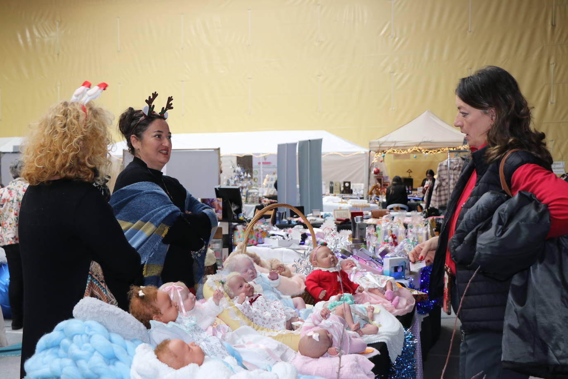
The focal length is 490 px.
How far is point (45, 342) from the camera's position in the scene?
1.28 m

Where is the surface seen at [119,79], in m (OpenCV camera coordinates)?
(-5.06, -3.38, 15.05)

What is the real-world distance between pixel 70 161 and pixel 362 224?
2819mm

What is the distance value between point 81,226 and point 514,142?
1372 mm

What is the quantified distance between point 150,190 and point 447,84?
40.4 feet

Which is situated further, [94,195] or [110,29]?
[110,29]

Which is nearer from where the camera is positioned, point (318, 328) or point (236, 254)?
point (318, 328)

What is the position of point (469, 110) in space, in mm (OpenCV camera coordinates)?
(635, -270, 1675)

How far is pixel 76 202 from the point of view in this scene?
1503 millimetres

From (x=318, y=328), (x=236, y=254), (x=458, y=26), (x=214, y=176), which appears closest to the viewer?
(x=318, y=328)

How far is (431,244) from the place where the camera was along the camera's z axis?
2160mm

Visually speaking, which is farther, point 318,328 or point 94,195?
point 318,328

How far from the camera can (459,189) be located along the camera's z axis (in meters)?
1.82

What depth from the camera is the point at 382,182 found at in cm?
1023

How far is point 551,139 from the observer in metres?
12.8

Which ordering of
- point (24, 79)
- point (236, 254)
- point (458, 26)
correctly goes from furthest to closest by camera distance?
point (24, 79) > point (458, 26) > point (236, 254)

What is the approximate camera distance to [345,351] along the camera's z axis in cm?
186

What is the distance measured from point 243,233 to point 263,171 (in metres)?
6.29

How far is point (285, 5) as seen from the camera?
14164 mm

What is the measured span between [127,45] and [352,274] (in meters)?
13.9

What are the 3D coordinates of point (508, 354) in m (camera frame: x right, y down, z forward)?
(0.65, 0.48, 1.42)

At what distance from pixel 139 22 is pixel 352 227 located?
1297cm

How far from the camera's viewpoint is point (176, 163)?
5.30 m
